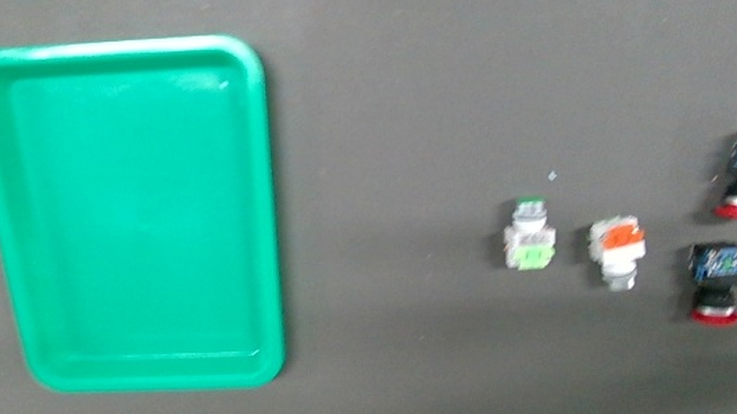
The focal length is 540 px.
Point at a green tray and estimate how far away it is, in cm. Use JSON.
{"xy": [136, 207], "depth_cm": 52.7}
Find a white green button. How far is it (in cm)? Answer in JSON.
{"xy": [530, 235], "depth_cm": 49.0}
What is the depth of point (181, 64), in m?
0.482
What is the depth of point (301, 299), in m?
0.549
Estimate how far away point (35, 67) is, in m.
0.480
